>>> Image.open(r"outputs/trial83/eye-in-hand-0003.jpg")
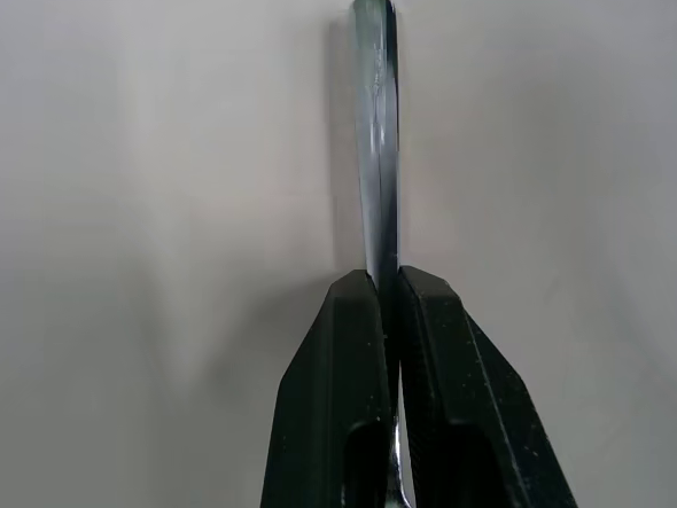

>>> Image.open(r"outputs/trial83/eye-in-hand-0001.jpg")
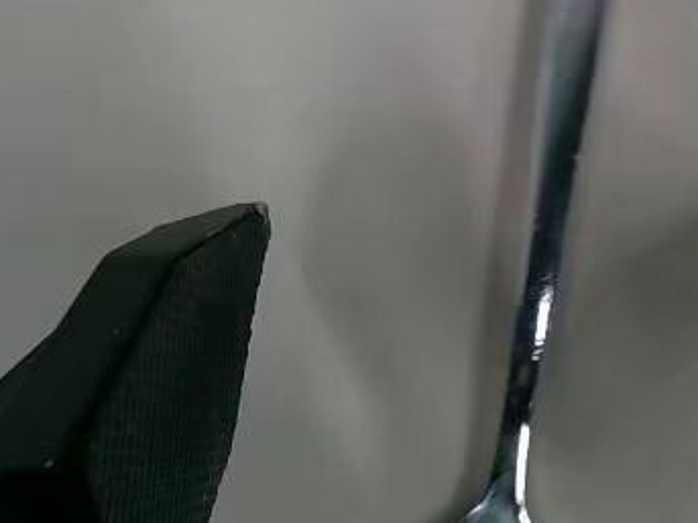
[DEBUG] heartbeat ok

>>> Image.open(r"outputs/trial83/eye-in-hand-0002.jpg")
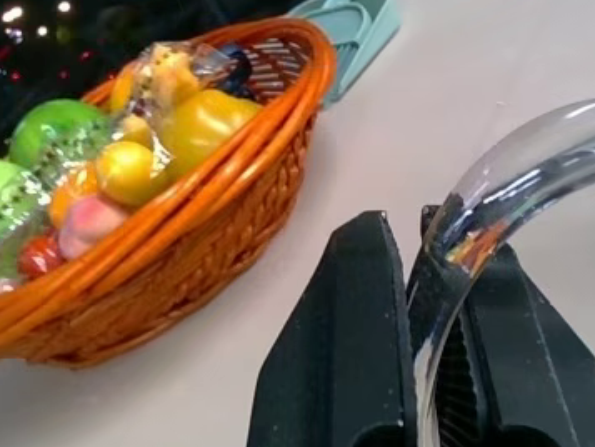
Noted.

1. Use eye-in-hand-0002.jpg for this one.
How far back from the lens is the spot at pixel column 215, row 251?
300 mm
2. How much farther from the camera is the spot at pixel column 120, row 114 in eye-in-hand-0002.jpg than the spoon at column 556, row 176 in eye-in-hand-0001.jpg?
203 mm
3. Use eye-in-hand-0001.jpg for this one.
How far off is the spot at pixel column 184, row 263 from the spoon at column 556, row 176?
54 mm
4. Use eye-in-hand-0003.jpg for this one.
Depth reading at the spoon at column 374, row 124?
102 mm
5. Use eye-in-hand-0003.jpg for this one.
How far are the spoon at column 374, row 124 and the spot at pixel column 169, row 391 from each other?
71 mm
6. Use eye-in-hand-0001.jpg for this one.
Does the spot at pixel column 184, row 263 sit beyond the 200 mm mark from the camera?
no
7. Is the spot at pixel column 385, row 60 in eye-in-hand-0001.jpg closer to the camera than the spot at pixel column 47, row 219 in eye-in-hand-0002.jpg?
yes
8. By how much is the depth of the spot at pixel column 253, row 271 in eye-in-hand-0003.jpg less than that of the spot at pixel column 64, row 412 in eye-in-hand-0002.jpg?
220 mm
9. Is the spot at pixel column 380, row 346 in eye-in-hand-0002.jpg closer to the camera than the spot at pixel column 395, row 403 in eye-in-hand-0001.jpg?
yes
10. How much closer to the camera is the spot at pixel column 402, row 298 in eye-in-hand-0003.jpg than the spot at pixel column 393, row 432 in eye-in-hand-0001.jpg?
23 mm
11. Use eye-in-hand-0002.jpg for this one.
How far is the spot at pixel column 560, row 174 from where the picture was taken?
73 mm
